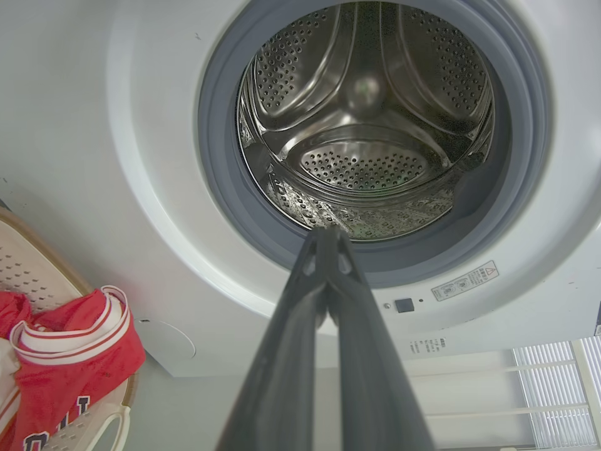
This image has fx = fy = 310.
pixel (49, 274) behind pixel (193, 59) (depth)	82mm
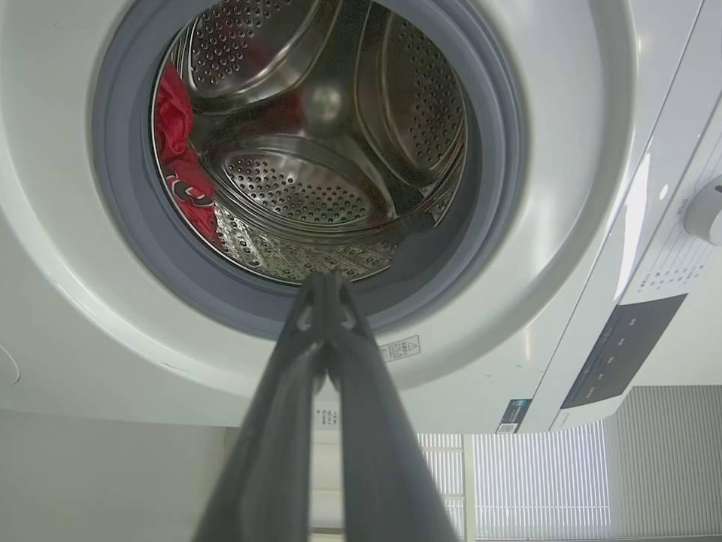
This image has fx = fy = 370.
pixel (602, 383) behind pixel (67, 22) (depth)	203mm
